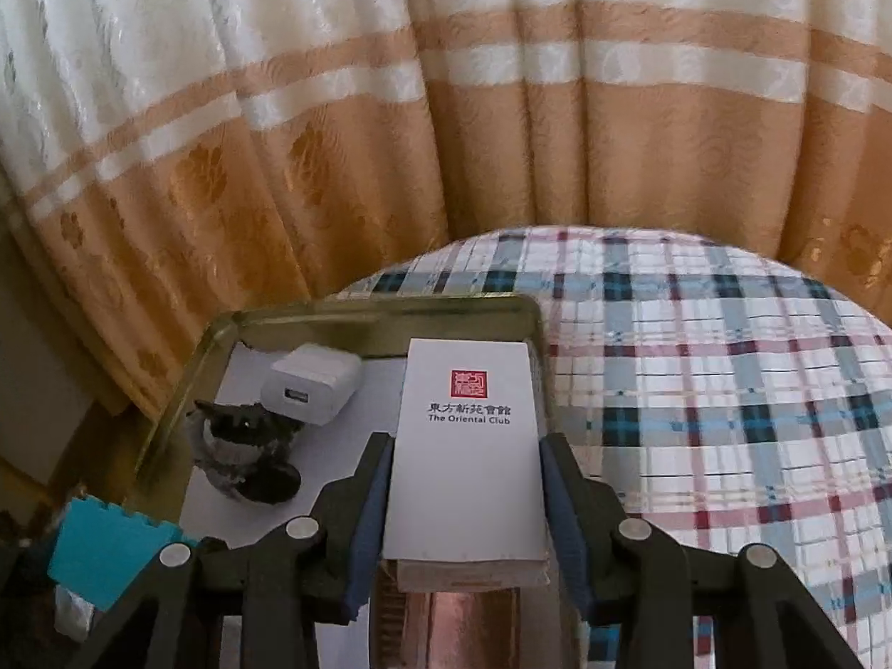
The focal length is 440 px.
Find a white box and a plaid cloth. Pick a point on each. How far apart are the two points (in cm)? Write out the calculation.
White box: at (465, 527), depth ≈ 9.7 cm
Plaid cloth: at (742, 401), depth ≈ 21.1 cm
Difference in the image plane ≈ 15.8 cm
Depth difference = 21.1 - 9.7 = 11.4 cm
Total distance = sqrt(difference in the image plane^2 + depth difference^2) = sqrt(15.8^2 + 11.4^2) = 19.5 cm
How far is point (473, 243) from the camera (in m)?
0.34
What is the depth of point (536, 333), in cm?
22.0
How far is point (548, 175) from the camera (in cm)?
36.2
